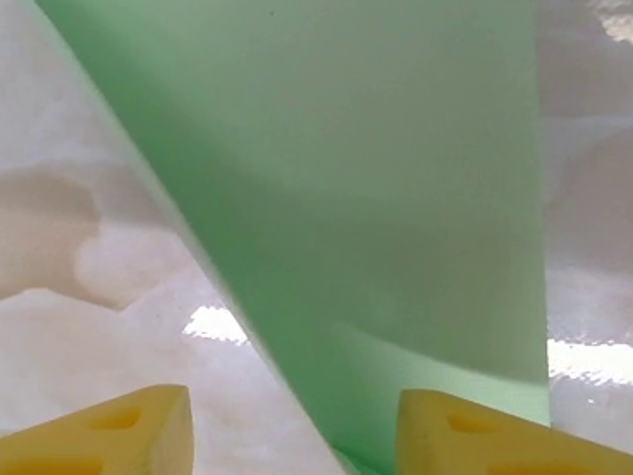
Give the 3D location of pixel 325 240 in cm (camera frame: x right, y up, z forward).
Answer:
(0.2, 0.0, 11.7)

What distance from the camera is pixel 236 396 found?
0.437 feet

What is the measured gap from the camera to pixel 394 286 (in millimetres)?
119

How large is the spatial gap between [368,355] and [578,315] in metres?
0.04

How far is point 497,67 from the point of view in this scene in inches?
4.05

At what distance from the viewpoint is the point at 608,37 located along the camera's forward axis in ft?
0.33

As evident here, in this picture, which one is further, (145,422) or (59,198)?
(59,198)

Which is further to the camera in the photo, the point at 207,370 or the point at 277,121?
the point at 207,370

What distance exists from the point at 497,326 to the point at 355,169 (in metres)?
0.04

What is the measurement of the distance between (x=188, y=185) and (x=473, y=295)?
52 millimetres

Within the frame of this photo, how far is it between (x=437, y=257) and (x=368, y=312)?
1.6 cm

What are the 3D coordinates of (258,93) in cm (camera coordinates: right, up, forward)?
(-0.9, 2.3, 10.8)

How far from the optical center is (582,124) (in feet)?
0.35

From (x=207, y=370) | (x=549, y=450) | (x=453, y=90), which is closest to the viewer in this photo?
(x=549, y=450)

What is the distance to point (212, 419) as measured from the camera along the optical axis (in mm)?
136

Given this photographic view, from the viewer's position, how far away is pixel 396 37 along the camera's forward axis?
10.2 cm

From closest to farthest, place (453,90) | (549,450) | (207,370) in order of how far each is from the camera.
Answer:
(549,450) → (453,90) → (207,370)

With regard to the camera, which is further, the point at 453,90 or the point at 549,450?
the point at 453,90

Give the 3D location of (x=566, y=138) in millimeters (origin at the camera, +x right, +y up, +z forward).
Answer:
(39, 16, 107)

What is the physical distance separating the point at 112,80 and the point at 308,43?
33 millimetres

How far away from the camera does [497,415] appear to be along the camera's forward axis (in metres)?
0.09

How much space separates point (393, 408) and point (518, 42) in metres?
0.07

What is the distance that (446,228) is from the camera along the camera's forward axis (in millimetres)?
114
